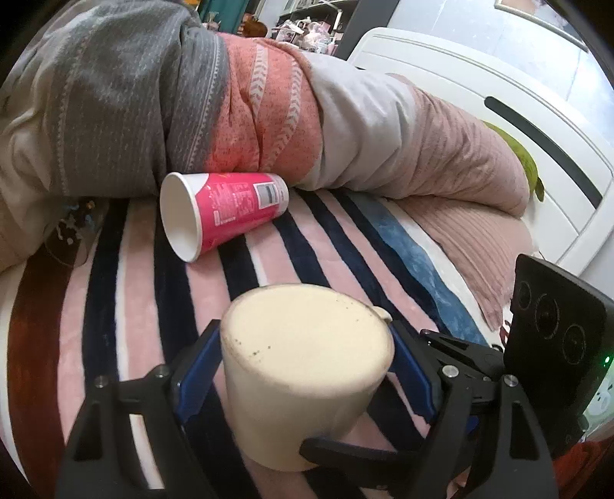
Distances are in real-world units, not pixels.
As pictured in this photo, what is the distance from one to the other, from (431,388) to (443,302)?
0.27 meters

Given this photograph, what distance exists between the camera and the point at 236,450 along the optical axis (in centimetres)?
11.4

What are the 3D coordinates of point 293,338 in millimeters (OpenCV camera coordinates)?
(-5, 35, 98)

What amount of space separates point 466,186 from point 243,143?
372 mm

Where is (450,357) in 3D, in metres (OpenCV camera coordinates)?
(0.106, 0.072, 0.139)

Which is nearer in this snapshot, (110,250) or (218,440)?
(218,440)

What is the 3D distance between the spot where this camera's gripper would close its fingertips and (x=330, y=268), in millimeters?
138

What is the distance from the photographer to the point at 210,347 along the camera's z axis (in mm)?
100

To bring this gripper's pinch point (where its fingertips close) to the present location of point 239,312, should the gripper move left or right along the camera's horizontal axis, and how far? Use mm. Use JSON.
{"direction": "left", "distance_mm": 32}

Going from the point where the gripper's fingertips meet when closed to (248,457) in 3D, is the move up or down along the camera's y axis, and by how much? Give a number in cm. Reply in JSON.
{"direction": "down", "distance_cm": 9.9}

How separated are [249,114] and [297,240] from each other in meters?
0.15

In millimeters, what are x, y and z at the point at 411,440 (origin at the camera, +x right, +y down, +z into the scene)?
(93, 160, 146)

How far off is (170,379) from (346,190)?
40.6cm

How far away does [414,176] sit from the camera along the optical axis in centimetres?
33.2

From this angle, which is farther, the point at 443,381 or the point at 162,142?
the point at 162,142

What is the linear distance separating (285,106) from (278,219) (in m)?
0.14

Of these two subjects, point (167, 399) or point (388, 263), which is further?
point (388, 263)

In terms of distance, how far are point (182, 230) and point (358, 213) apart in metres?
0.27

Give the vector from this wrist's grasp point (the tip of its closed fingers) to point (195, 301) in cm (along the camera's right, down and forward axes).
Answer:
(-9.3, 0.1, 5.0)

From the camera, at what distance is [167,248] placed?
20.7cm

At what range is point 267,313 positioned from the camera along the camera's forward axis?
10.8cm

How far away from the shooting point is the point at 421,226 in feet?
1.33

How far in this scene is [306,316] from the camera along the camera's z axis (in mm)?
110

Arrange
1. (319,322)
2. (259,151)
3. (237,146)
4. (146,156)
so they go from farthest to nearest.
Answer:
(259,151) > (237,146) > (146,156) > (319,322)

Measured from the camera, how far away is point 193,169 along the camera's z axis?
0.20 m

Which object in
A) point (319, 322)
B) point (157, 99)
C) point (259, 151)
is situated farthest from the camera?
point (259, 151)

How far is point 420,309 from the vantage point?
262 millimetres
